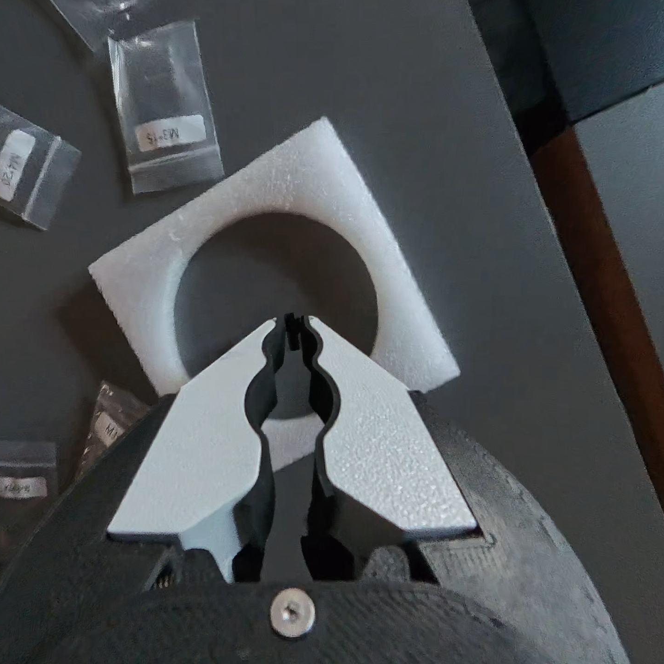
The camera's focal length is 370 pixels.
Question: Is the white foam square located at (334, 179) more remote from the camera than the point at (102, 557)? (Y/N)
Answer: Y.

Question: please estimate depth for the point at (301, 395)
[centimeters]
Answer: 17.0 centimeters.

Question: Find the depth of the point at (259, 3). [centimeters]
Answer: 16.2 centimeters.

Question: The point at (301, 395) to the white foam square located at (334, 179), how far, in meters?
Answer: 0.093 meters.

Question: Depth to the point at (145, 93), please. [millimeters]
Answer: 158 millimeters.

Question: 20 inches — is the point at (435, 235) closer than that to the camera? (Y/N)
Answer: Y.

